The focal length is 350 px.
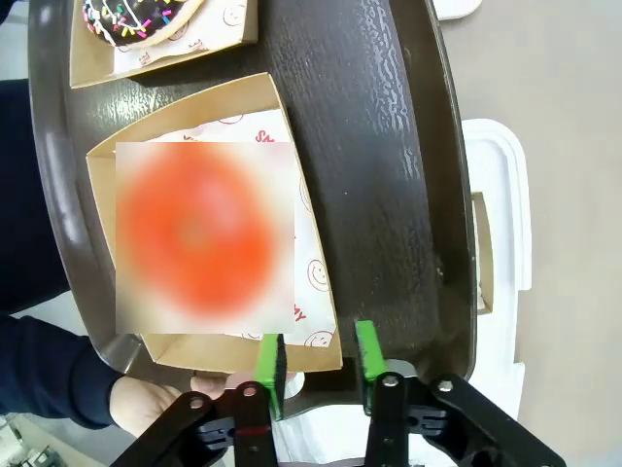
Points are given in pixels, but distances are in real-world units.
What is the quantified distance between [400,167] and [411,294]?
0.228 ft

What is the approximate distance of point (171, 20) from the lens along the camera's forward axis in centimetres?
15.1

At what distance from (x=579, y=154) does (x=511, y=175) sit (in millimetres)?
99

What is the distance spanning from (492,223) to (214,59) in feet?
0.982

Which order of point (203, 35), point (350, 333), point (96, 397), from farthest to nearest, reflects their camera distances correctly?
point (96, 397) → point (350, 333) → point (203, 35)

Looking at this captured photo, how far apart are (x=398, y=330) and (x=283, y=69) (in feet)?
0.523

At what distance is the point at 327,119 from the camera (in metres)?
0.174

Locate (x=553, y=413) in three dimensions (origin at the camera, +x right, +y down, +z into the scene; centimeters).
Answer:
(34.8, 25.1, 37.1)

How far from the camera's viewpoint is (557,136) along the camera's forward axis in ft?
0.971

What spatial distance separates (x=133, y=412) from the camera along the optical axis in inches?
8.78

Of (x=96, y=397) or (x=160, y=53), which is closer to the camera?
(x=160, y=53)

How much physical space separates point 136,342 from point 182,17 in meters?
0.239

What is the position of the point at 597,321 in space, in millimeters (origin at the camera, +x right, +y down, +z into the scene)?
(360, 104, 327)

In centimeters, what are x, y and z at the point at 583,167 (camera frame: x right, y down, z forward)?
(29.7, -7.7, 29.4)

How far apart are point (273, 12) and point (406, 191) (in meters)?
0.121

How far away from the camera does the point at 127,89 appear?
196 millimetres

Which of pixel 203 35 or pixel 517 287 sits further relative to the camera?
pixel 517 287

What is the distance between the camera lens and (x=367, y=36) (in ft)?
0.512

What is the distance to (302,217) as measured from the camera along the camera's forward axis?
0.186m

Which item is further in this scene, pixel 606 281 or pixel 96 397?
pixel 606 281

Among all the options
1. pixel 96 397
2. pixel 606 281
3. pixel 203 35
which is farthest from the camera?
pixel 606 281

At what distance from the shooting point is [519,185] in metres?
0.300

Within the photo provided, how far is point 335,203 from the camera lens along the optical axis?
0.186 metres
